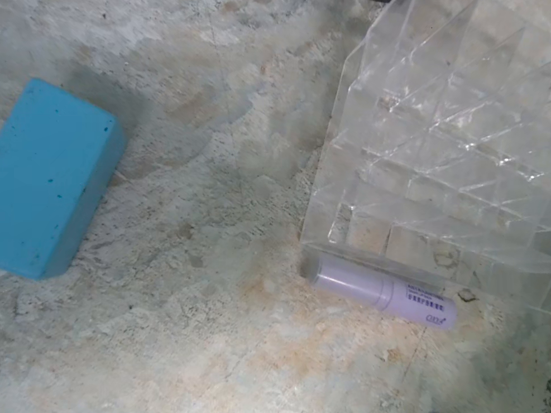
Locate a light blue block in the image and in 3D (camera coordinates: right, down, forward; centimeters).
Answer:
[31,183], at (-7.7, -0.6, 13.4)

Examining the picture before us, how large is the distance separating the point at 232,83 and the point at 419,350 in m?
0.161

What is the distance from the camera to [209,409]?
0.167 meters

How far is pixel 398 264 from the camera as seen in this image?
0.194 m

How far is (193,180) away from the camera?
6.88 inches

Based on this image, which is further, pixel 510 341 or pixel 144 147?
pixel 510 341

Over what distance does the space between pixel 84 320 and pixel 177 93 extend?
0.096 metres

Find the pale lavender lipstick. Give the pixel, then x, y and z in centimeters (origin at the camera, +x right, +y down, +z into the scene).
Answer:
[384,290], at (5.4, 3.8, 17.5)

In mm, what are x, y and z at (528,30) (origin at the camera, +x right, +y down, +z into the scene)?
(170, -111, 234)

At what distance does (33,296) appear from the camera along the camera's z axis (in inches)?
6.19

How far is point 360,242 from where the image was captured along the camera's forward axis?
19.0cm

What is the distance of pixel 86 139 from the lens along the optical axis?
0.139m

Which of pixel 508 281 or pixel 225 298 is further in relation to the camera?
pixel 508 281

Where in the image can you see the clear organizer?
(466,142)

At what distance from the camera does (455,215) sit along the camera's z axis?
20.7 centimetres

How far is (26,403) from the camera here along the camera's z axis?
0.502 ft

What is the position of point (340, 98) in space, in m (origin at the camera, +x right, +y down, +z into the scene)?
(0.036, -0.053, 0.196)

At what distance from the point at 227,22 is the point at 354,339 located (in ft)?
0.516

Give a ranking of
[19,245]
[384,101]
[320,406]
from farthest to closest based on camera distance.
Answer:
[384,101] → [320,406] → [19,245]

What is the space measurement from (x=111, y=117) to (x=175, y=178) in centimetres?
3.8
